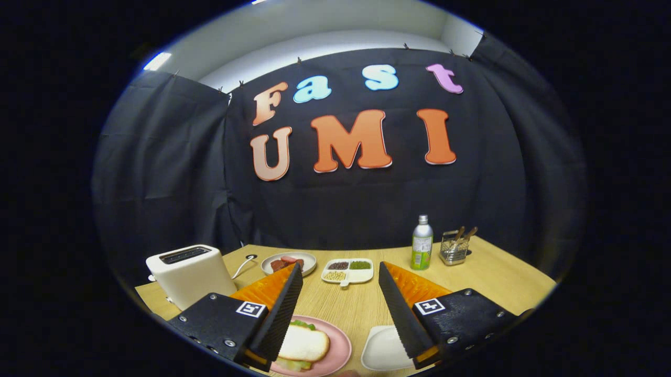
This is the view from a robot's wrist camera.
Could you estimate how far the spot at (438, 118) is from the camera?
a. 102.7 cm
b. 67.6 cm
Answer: b
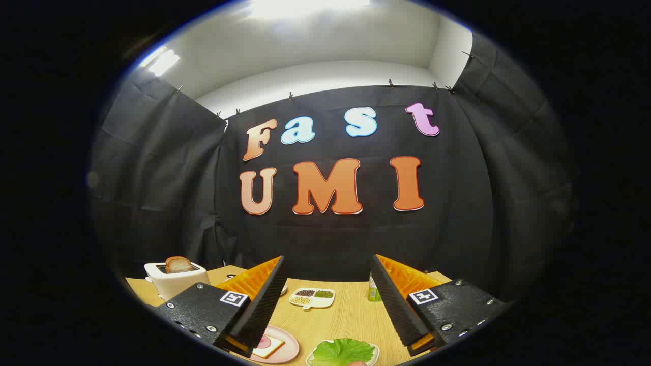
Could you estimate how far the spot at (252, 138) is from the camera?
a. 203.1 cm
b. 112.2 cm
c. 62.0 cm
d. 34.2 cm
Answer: b
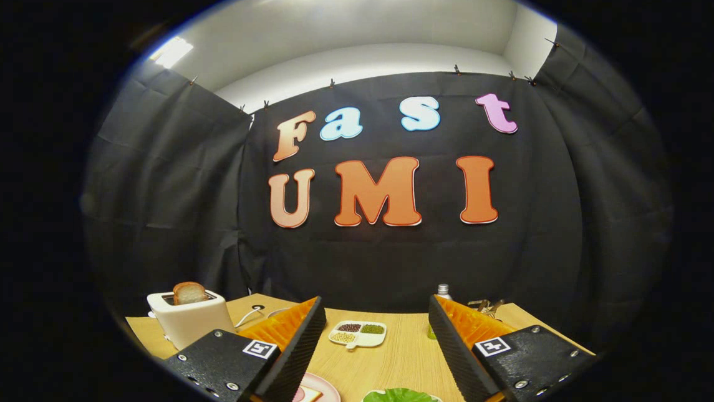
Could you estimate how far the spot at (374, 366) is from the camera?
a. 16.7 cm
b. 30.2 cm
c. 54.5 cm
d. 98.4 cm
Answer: b
